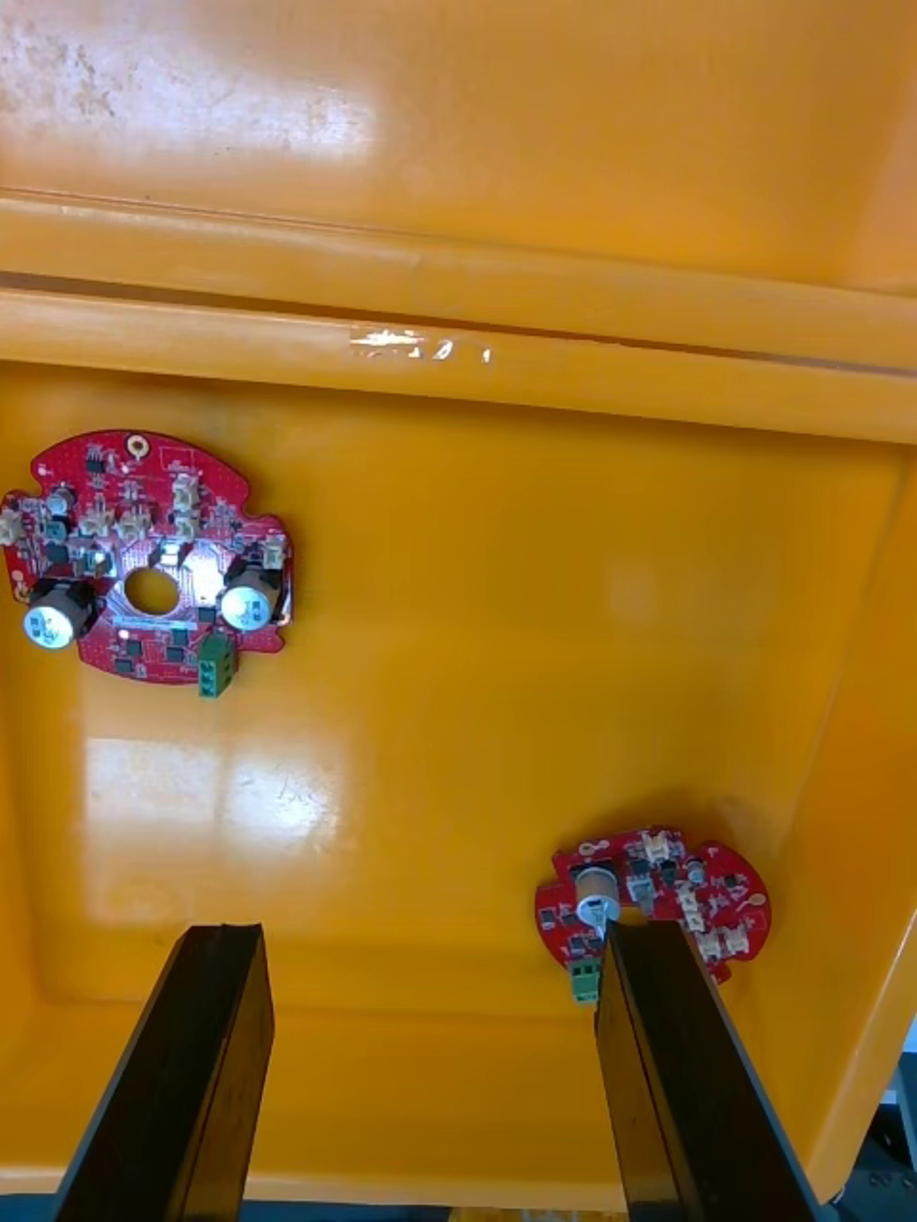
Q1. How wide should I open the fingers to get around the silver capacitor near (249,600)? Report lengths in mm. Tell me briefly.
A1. 18 millimetres or so.

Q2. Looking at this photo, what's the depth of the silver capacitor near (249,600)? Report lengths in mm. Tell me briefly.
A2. Approximately 226 millimetres.

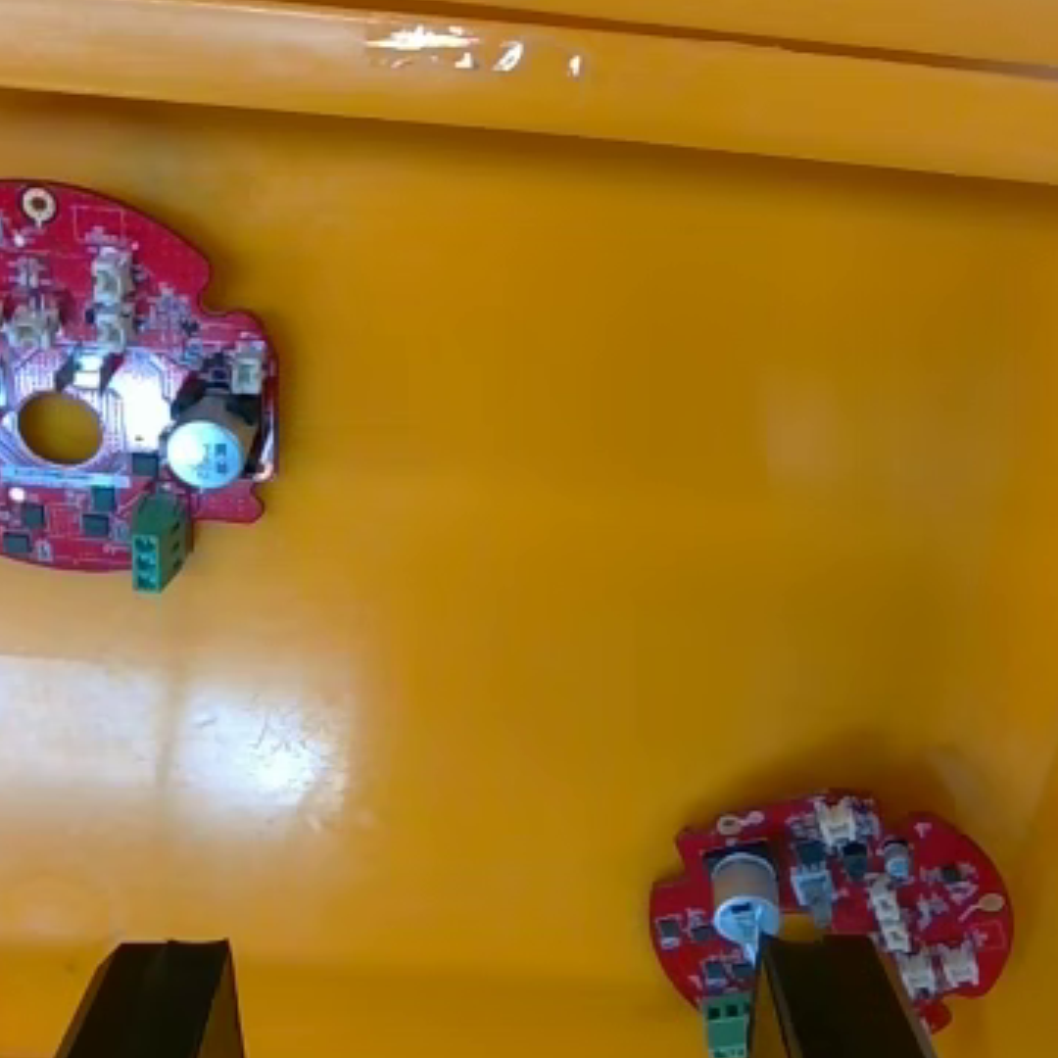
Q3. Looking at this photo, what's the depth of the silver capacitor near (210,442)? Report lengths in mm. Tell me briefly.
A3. Approximately 226 millimetres.

